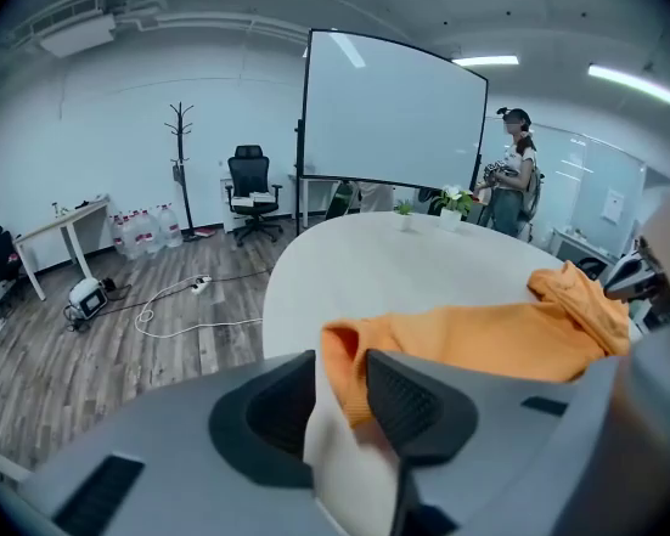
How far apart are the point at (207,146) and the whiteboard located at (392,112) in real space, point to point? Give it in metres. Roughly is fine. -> roughly 2.3 meters
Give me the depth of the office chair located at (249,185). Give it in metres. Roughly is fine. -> roughly 2.1 meters
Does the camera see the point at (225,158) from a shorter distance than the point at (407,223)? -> no
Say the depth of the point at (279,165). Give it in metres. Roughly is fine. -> roughly 2.4 meters
